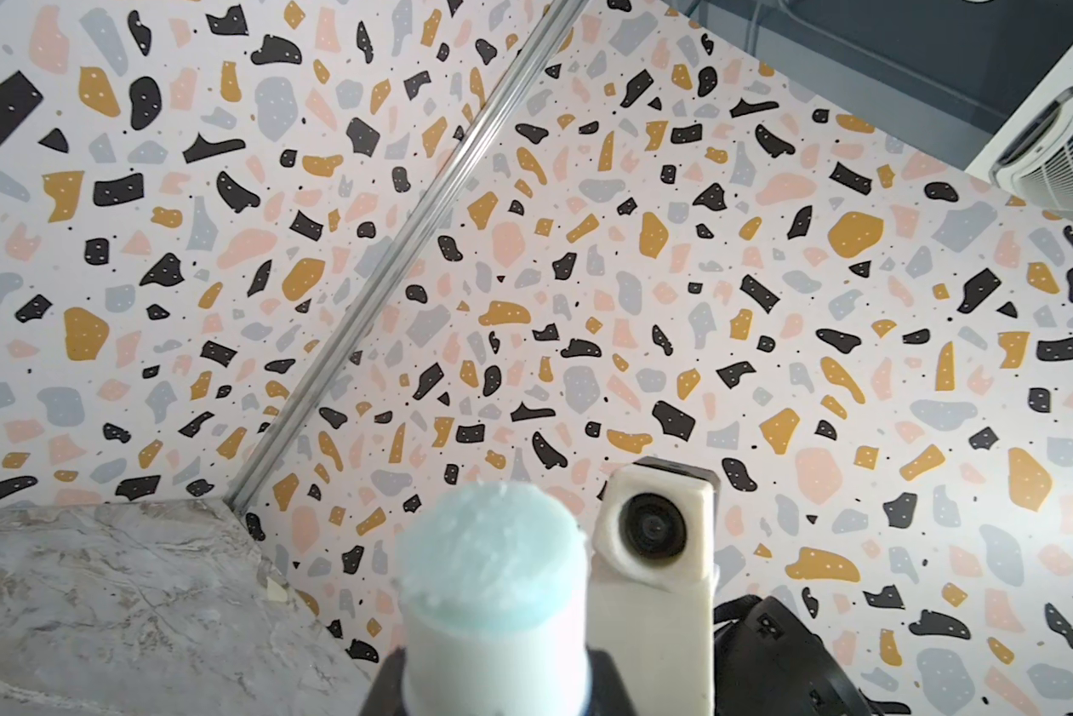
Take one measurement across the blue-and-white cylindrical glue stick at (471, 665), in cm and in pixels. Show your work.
True size: about 2.3 cm
Edges: (405, 667), (587, 664)
Apparent size = sqrt((587 - 405)^2 + (667 - 664)^2) = 182 px
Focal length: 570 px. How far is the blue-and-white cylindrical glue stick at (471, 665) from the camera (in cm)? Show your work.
Depth = focal length * true size / apparent size = 570 * 2.3 / 182 = 7.2 cm
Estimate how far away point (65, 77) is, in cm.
44.1
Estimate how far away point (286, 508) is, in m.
0.869
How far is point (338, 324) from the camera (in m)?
0.859
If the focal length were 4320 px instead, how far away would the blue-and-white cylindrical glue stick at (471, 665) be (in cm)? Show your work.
Depth = focal length * true size / apparent size = 4320 * 2.3 / 182 = 54.6 cm
